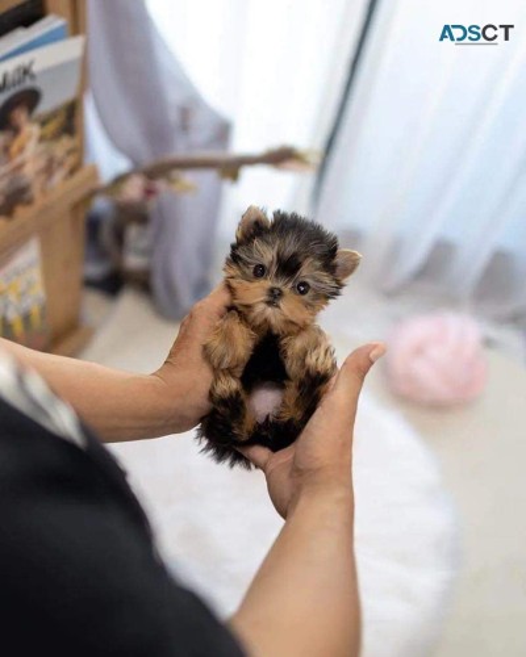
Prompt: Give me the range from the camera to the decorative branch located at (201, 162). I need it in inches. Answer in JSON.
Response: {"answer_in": 71.0}

